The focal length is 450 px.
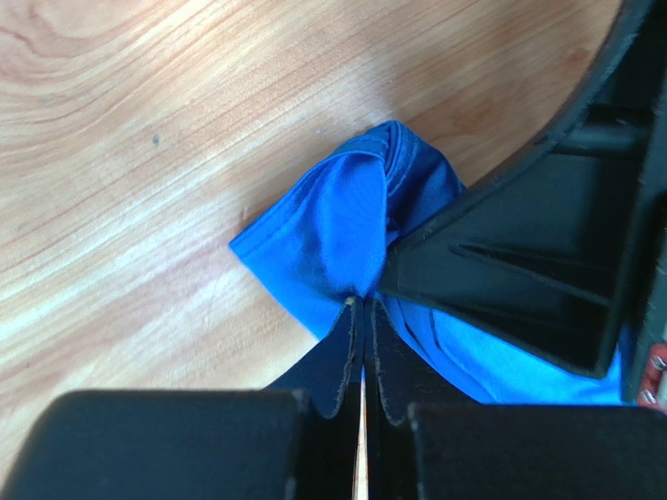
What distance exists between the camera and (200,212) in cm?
16.7

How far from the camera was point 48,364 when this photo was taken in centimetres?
17.1

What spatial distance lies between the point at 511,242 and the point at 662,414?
0.10 metres

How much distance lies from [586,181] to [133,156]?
0.467ft

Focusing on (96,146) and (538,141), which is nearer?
(538,141)

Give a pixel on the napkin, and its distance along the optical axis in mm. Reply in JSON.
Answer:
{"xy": [334, 223], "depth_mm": 155}

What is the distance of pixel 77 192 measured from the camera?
161 millimetres

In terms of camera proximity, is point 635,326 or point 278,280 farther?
point 278,280

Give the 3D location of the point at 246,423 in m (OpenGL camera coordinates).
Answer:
(-0.006, -0.012, -0.032)

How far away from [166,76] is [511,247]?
12.6cm

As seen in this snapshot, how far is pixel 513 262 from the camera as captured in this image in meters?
0.12

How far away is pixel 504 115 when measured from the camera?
17.4 cm

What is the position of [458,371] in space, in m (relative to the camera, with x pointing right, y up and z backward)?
(0.054, -0.052, -0.189)

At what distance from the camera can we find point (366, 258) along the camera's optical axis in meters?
0.15

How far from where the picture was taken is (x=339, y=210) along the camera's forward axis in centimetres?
15.4

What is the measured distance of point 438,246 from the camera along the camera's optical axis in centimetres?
13.8

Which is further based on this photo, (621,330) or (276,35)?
(276,35)

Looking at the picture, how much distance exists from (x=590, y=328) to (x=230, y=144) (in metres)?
0.13
